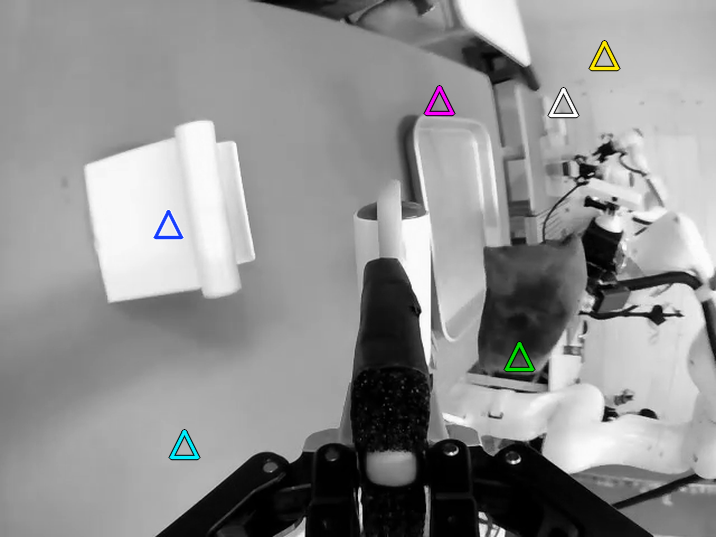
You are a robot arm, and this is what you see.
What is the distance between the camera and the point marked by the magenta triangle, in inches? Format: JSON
{"result_in": 25.8}
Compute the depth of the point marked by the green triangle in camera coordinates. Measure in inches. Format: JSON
{"result_in": 16.9}
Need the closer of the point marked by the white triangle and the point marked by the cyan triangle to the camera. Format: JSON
{"result": "point marked by the cyan triangle"}
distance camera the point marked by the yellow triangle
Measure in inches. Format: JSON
{"result_in": 99.1}
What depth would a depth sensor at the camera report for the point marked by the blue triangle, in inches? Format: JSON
{"result_in": 9.8}
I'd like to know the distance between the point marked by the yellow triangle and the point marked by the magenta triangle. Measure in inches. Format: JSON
{"result_in": 118.5}
